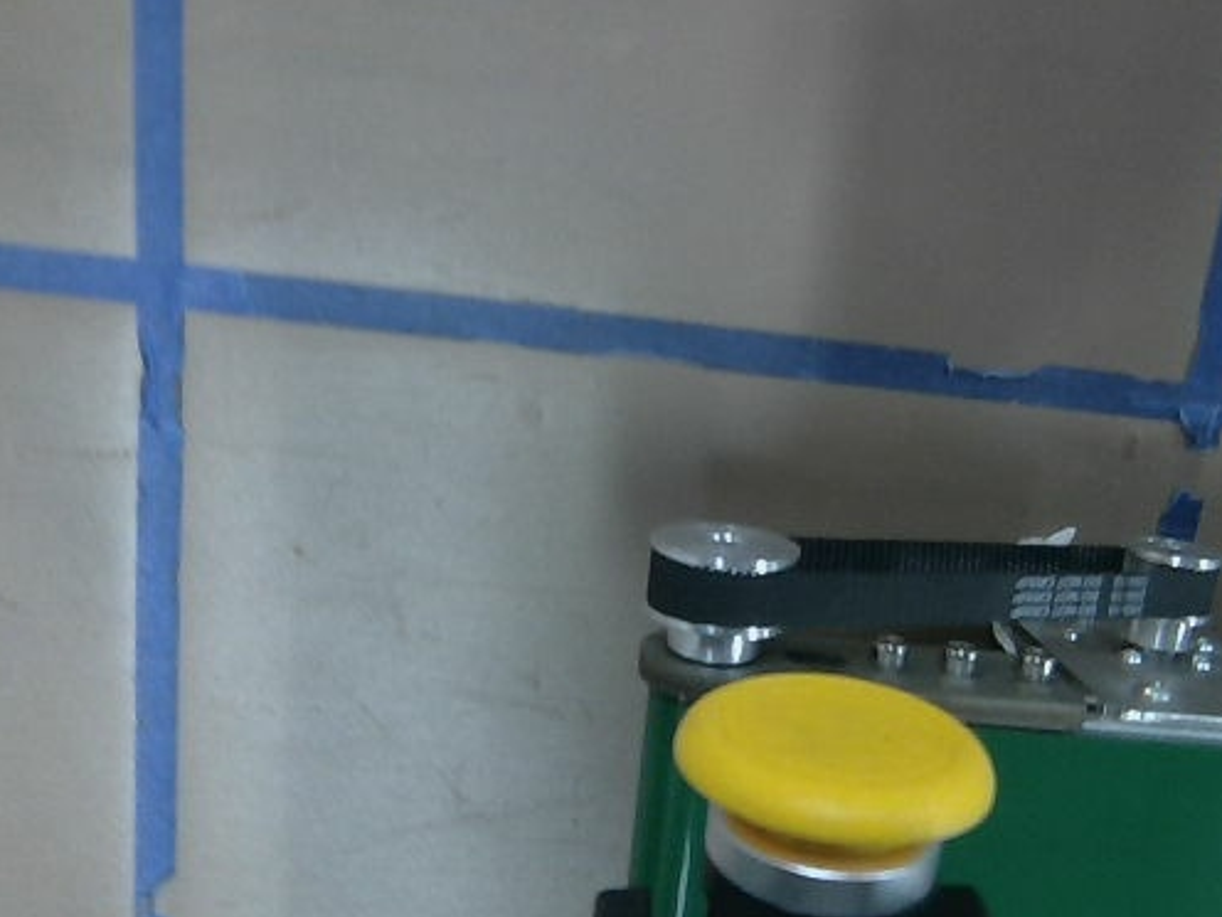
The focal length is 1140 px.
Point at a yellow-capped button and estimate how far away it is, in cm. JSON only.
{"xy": [831, 762], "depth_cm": 14.2}
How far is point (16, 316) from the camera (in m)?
0.250
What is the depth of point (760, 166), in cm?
25.2
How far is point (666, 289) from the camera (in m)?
0.258
